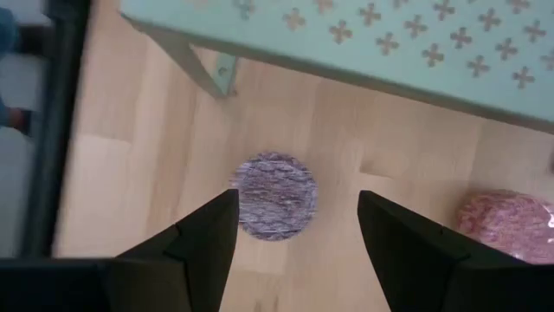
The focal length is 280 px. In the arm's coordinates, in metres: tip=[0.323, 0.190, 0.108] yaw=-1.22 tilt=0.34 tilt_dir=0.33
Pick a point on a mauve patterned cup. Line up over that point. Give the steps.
Mauve patterned cup: at (273, 182)
Spot straight below the gripper: (290, 181)
Offset right in the picture ≈ -0.012 m
Offset up in the picture ≈ 0.000 m
Picture right, in the arm's axes = (cos(yaw), sin(yaw)) = (cos(-1.22), sin(-1.22)) = (0.344, -0.939)
Picture up, in the arm's axes = (-sin(yaw), cos(yaw)) = (0.939, 0.344)
Move = offset right × picture right + offset up × picture up = -0.012 × (0.344, -0.939) + 0.000 × (0.939, 0.344) = (-0.004, 0.011) m
New position = tip + move = (0.323, 0.190) + (-0.004, 0.011) = (0.319, 0.201) m
Distance to move = √((-0.004)² + 0.011²) = 0.012 m
Lined up to begin with (within 0.02 m)? 0.012 < 0.02, so yes
